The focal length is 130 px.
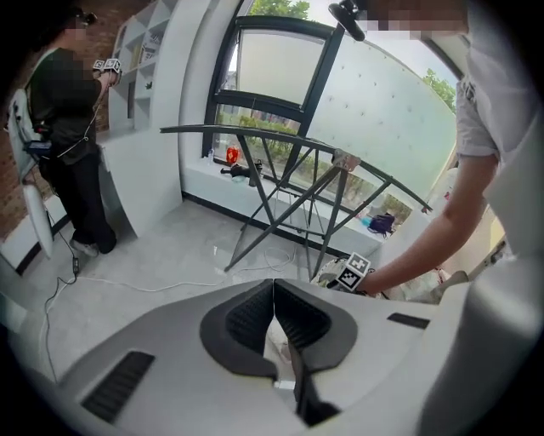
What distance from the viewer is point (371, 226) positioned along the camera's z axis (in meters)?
1.137

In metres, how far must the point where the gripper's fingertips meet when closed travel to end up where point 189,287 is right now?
0.876

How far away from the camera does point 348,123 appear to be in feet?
2.809

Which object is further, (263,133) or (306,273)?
(306,273)

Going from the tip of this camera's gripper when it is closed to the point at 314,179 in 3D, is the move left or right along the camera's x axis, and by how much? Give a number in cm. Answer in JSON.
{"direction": "right", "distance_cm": 28.9}

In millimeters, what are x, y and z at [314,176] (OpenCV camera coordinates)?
(293, -286, 838)

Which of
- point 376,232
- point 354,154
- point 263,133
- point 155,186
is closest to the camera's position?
point 263,133

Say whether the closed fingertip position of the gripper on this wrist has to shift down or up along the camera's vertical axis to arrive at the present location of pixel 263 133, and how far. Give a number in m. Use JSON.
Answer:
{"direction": "up", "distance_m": 0.286}

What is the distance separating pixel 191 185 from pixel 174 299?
101.6 cm

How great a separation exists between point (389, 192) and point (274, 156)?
4.243 ft

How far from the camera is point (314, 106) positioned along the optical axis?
2.547 ft

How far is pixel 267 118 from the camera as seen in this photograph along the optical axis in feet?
3.313

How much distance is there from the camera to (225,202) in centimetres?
117.0

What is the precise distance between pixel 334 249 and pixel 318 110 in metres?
1.322

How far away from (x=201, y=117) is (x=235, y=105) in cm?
33.8

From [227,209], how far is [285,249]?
2.221ft

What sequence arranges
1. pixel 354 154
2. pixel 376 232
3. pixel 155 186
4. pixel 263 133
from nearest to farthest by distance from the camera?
pixel 263 133 → pixel 155 186 → pixel 354 154 → pixel 376 232

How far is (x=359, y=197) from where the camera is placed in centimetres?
122.1

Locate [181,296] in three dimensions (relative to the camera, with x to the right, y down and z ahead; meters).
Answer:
(-0.559, 0.485, 0.618)

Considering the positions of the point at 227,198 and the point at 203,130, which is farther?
the point at 227,198

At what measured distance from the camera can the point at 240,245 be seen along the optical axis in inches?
41.47

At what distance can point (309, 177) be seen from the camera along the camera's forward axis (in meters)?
1.242

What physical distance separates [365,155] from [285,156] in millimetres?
771

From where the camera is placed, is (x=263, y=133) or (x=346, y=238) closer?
(x=263, y=133)

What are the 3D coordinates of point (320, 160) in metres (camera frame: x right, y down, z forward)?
(0.459, -0.545, 1.112)

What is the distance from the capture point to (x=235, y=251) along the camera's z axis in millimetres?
995

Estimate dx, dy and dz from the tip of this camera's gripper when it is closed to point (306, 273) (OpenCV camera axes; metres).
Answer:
(0.287, 0.430, 0.931)
